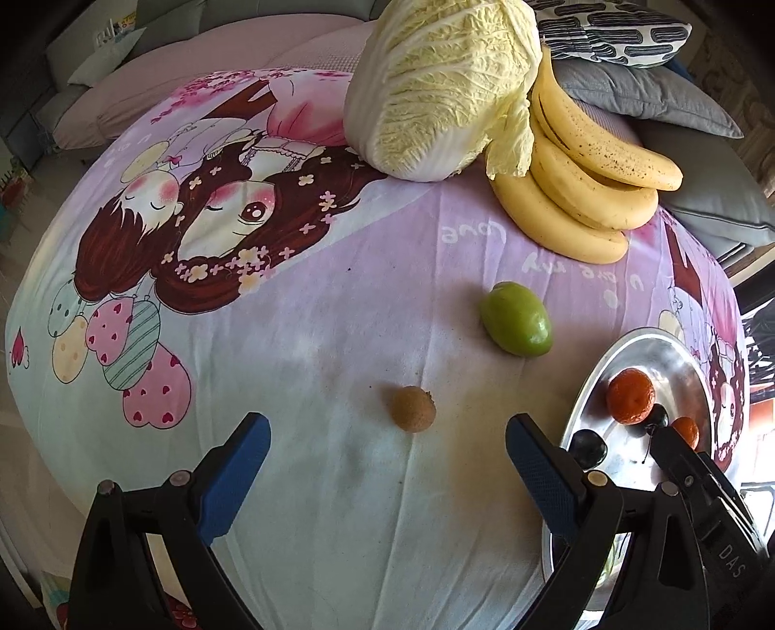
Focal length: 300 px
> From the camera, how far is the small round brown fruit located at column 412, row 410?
Around 15.1 cm.
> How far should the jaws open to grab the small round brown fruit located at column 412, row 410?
Around 2.4 cm.
